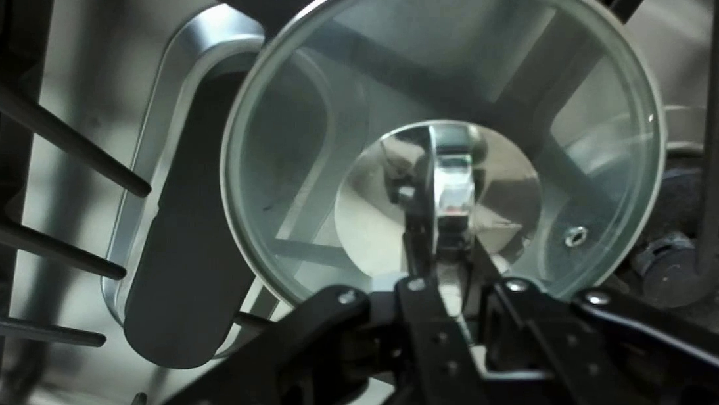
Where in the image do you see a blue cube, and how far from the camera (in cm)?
I can't see the blue cube here.
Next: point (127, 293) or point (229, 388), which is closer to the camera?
It looks like point (229, 388) is nearer.
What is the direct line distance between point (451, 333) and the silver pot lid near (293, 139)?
10.3 centimetres
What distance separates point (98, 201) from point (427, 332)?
Straight line: 28.0 centimetres.
